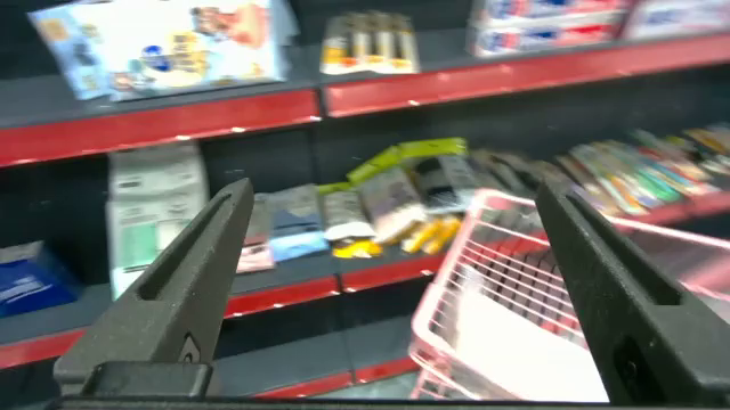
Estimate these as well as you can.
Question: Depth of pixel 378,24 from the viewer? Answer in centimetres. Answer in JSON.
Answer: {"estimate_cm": 61.4}

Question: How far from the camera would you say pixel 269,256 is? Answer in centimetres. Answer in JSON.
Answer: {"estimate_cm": 78.5}

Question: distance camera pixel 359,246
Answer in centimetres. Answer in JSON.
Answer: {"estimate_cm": 81.3}

